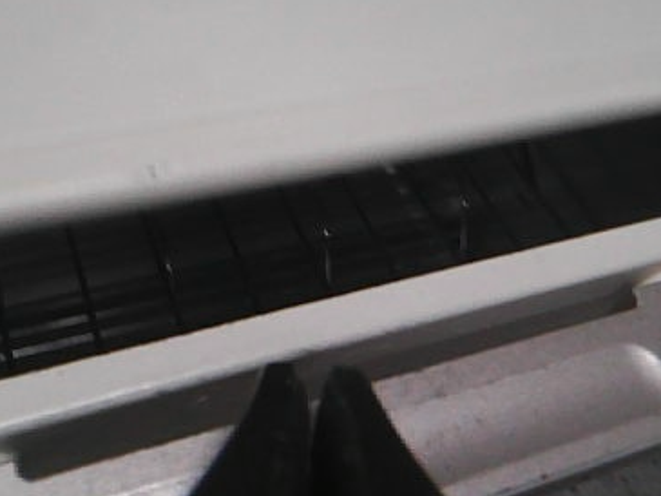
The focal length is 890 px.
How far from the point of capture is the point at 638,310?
7.56 inches

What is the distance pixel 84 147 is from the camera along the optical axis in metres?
0.14

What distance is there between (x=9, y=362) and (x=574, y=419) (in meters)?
0.20

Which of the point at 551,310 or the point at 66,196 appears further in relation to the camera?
the point at 551,310

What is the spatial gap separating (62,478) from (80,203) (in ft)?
0.15

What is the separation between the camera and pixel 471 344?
0.18m

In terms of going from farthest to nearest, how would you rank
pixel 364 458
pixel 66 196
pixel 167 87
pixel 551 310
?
1. pixel 551 310
2. pixel 167 87
3. pixel 66 196
4. pixel 364 458

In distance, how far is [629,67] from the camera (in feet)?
0.61

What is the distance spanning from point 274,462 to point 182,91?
83mm

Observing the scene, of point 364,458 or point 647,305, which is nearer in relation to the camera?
point 364,458

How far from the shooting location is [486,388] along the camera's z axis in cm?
17.0

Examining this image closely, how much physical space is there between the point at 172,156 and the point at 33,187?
0.072ft

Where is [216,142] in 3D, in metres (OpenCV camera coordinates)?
(-0.019, -0.017, 0.145)

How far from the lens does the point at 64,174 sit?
13.3 cm

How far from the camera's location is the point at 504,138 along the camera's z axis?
6.61 inches

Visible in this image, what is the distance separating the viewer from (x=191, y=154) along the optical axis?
0.463 feet

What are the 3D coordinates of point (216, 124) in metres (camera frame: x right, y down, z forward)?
(-0.019, -0.021, 0.148)

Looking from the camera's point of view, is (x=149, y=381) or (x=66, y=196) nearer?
(x=66, y=196)

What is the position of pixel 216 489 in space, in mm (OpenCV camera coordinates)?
(-11, 22, 84)

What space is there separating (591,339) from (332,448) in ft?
0.34

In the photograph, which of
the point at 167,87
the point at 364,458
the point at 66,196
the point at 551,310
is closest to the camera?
the point at 364,458

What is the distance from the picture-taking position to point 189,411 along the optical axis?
0.16 m

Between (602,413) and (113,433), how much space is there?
90 millimetres
